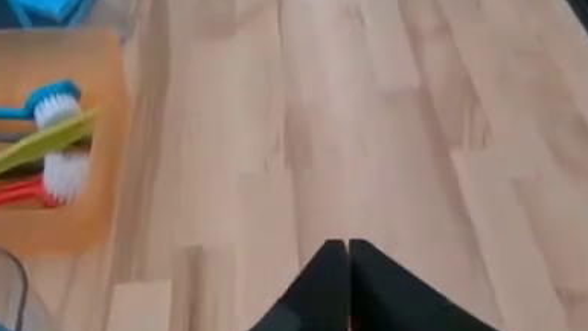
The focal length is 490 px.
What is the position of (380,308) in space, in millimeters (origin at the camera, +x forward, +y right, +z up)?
(73, 13, -21)

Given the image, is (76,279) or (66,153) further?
(66,153)

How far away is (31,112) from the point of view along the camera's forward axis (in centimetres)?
42.0

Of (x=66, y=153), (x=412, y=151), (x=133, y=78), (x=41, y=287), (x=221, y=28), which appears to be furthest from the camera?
(x=221, y=28)

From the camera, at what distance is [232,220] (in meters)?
0.388

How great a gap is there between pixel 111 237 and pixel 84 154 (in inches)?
2.74

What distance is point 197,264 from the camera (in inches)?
14.37

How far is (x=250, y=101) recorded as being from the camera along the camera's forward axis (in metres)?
0.467

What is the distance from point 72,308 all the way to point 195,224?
104 millimetres

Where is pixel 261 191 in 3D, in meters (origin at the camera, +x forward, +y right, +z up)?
(0.405, -0.027, -0.021)

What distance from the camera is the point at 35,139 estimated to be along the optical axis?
38.6cm

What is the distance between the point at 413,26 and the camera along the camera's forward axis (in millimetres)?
536

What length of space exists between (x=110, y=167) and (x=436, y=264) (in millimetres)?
266

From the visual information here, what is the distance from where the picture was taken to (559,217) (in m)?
0.389

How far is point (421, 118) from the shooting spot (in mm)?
454

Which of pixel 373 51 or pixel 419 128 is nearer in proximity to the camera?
pixel 419 128

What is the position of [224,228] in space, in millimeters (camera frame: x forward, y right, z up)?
(383, -54, -49)

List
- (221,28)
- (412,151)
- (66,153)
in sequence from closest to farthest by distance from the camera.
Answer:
(66,153) < (412,151) < (221,28)

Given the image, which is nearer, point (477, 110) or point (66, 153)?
point (66, 153)

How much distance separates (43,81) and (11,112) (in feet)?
0.128

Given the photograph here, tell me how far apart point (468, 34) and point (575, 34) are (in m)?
0.118

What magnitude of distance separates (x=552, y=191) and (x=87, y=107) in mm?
407

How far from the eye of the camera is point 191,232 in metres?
0.382
